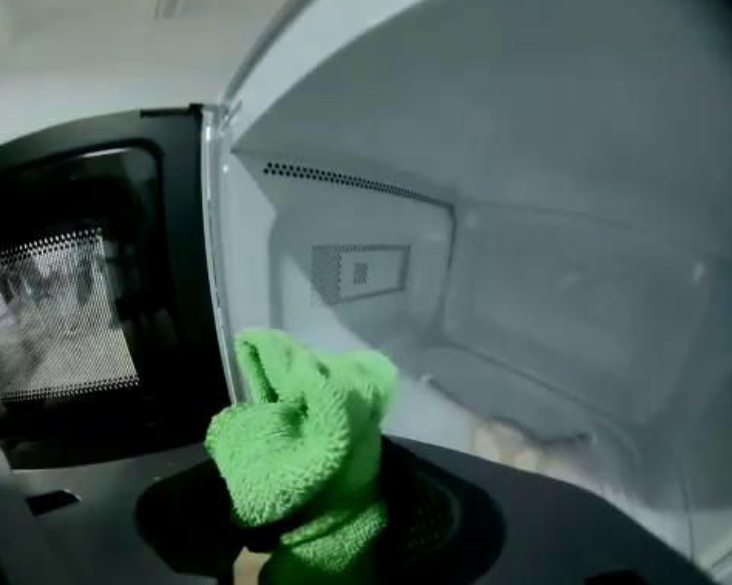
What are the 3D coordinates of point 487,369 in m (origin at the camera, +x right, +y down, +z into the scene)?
(0.135, 0.080, 0.241)

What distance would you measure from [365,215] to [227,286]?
12.2cm

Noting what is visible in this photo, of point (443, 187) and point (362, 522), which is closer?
point (362, 522)

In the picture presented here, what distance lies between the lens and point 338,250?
195mm

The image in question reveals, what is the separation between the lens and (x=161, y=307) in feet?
0.330

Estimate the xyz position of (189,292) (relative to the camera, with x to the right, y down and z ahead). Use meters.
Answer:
(-0.097, -0.002, 0.106)

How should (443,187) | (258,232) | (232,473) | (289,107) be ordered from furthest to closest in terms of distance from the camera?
(443,187) > (258,232) > (289,107) > (232,473)

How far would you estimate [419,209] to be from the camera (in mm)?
236

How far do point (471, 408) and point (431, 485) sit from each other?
141 mm

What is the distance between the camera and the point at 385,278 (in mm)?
250

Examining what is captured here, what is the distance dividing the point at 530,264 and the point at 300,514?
0.284 m

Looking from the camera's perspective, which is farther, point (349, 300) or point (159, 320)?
point (349, 300)

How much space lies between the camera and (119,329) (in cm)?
9.1

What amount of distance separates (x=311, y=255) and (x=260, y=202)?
2.62 inches

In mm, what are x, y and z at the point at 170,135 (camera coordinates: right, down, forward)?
(-90, -83, 81)

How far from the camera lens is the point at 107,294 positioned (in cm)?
8.4

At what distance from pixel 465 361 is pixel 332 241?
19.3 centimetres

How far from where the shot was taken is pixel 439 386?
202 millimetres

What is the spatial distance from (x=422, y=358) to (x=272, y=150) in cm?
22.6

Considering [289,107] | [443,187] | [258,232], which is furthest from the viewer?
[443,187]

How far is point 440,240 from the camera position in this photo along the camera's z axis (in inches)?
10.86

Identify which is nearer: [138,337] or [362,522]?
[362,522]

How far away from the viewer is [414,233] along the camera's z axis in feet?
0.836
